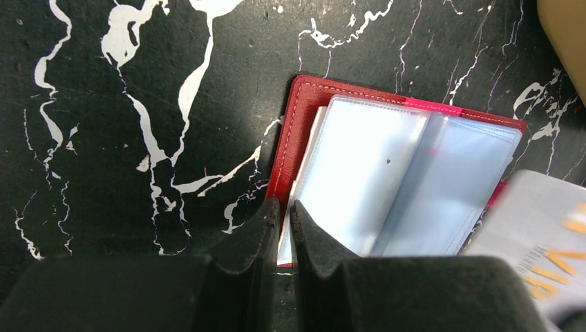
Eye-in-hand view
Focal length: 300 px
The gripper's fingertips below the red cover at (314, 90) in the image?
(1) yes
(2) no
1

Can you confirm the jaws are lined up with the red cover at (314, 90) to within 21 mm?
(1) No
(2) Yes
1

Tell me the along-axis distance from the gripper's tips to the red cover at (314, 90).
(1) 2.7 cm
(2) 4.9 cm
1

